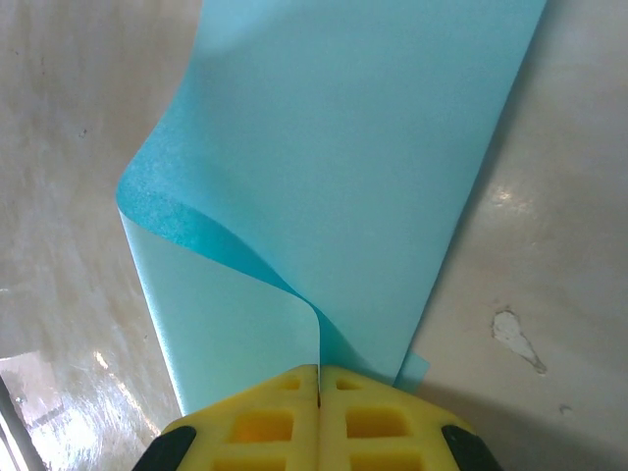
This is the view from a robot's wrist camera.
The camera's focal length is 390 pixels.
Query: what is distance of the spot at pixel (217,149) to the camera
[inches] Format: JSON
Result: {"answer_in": 4.4}
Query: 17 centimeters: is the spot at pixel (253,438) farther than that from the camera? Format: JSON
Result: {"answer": false}
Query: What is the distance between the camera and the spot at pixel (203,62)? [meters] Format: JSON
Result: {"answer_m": 0.117}
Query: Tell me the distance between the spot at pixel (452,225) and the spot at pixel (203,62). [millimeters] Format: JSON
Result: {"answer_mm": 90}
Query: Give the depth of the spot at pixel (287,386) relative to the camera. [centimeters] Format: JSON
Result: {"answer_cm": 8.1}
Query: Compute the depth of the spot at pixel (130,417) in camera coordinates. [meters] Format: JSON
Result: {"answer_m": 0.152}
